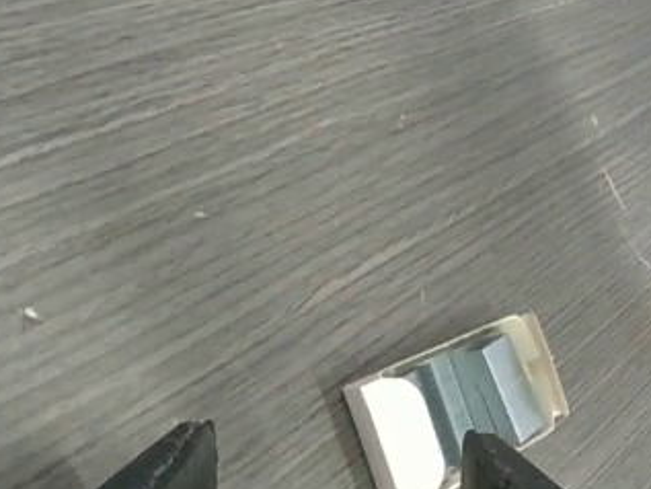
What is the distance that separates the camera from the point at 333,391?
0.204m

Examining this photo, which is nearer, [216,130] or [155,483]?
[155,483]

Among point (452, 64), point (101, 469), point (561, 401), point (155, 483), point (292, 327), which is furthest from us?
point (452, 64)

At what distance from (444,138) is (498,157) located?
0.073 ft

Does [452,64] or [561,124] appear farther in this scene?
[561,124]

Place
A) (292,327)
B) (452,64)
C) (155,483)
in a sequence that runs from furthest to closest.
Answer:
(452,64), (292,327), (155,483)

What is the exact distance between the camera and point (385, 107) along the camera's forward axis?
241 millimetres

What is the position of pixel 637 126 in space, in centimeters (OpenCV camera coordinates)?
(11.2, -4.2, 32.1)

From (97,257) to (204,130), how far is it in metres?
0.041

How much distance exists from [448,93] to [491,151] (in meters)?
0.021

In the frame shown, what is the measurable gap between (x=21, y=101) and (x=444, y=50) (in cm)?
13.0

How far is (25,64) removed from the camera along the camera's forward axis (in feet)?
0.590

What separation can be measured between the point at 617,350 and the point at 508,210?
0.060 metres

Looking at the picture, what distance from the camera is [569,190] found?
0.284 meters

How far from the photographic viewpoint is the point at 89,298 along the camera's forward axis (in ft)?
0.570

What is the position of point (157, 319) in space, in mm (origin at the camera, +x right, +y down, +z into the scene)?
(-34, 16, 181)

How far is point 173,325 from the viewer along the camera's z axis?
183mm

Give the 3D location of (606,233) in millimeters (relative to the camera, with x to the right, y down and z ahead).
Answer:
(93, -3, 292)

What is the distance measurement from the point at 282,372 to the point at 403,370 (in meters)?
0.029

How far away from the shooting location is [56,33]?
0.611 feet

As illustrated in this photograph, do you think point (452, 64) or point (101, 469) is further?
point (452, 64)

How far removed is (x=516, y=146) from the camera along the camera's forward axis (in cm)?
27.2

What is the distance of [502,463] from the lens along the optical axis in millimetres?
120
